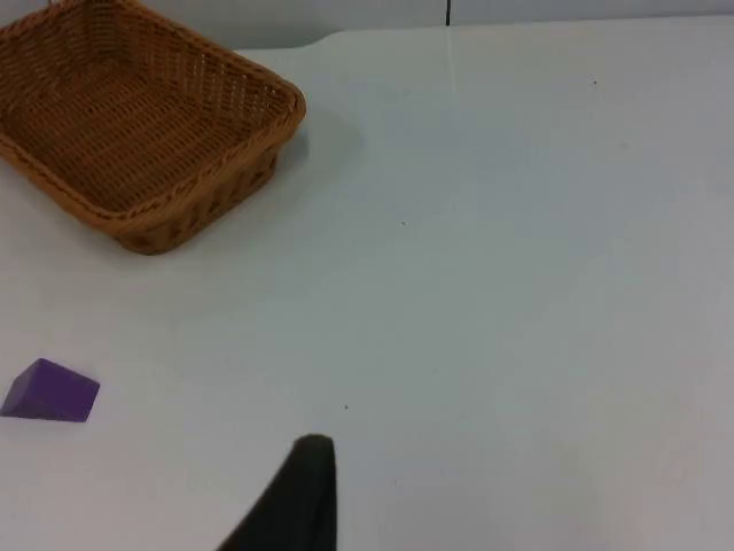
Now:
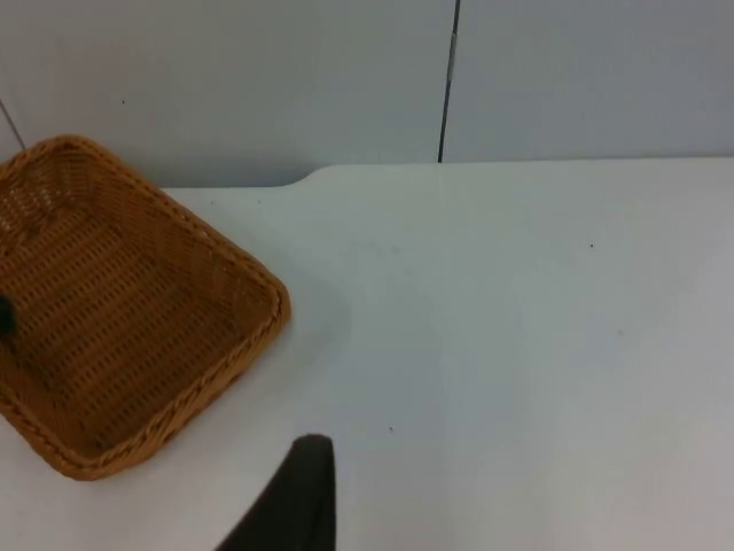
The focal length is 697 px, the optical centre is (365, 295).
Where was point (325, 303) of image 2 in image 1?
[339, 132]
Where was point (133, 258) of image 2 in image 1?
[158, 100]
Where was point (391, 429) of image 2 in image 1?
[402, 224]
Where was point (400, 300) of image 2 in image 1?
[411, 128]
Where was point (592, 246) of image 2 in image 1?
[596, 84]
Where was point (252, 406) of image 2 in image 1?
[270, 209]
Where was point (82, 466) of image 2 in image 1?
[110, 217]
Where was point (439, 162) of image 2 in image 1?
[447, 25]
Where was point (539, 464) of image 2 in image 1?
[545, 246]
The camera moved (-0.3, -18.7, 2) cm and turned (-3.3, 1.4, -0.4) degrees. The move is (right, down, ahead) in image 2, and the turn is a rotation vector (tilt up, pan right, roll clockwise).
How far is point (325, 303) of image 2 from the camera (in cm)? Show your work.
Same point in image 1: (339, 132)
Lens distortion: small
With the camera's turn undone = (339, 132) rotated by (3.3, -1.4, 0.4) degrees = (323, 89)
Parallax in y = 89 - 303 = -214 px
Pixels from centre = 89 - 295 = -206 px
Depth = (focal length * move down - pixels from centre * move ahead) / parallax = (697 * (-18.7) - (-206) * 2) / (-214) = (-13033.9 - (-412)) / (-214) = -12621.9 / (-214) = 59.0 cm
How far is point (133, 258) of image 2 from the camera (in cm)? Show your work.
Same point in image 1: (158, 100)
Lens distortion: small
With the camera's turn undone = (158, 100) rotated by (3.3, -1.4, 0.4) degrees = (137, 53)
Parallax in y = 53 - 258 = -205 px
Pixels from centre = 53 - 295 = -242 px
Depth = (focal length * move down - pixels from centre * move ahead) / parallax = (697 * (-18.7) - (-242) * 2) / (-205) = (-13033.9 - (-484)) / (-205) = -12549.9 / (-205) = 61.2 cm
